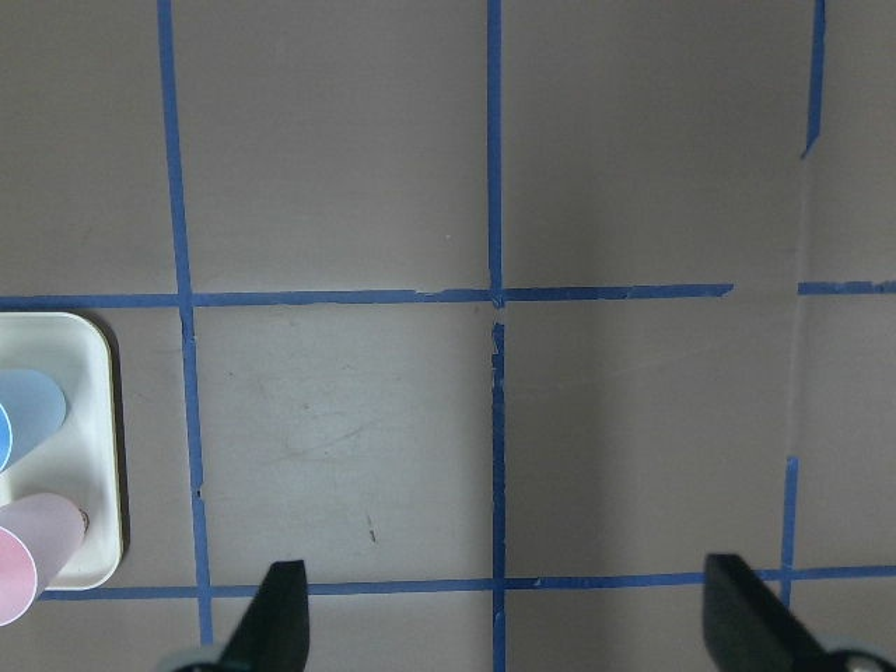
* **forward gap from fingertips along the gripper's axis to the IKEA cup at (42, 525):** 29.2 centimetres
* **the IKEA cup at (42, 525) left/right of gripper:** left
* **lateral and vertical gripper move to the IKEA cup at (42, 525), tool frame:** 30.9 centimetres to the left and 11.1 centimetres down
